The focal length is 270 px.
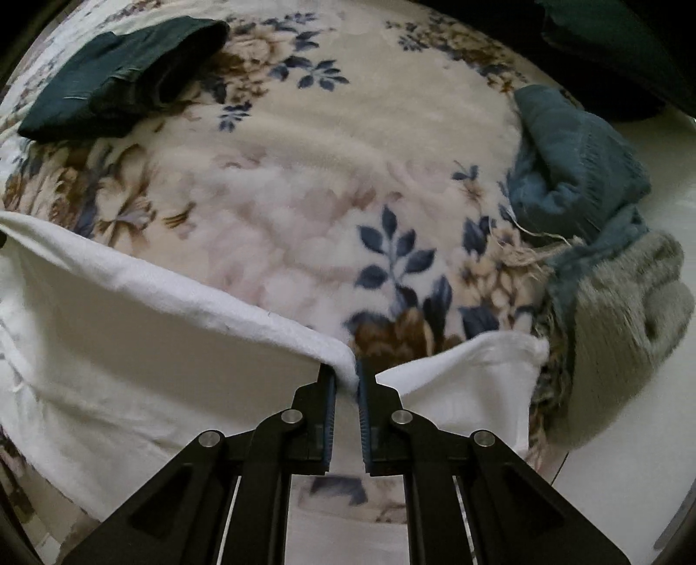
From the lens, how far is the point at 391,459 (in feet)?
0.20

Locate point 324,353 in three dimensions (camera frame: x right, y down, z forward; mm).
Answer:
(-8, 23, 100)

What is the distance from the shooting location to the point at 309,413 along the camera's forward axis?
2.91 inches

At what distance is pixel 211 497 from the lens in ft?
0.14

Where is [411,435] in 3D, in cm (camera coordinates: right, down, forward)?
(1.8, 3.9, 6.4)

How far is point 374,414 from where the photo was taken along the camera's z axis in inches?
2.91

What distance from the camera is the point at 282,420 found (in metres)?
0.07

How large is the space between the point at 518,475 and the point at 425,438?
0.096ft

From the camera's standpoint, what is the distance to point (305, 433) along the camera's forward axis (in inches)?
2.63

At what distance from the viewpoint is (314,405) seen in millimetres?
78

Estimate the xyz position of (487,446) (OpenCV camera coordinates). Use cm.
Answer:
(3.9, 4.2, 5.7)

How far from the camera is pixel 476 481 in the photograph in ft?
0.16

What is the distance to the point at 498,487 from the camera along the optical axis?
4.3cm
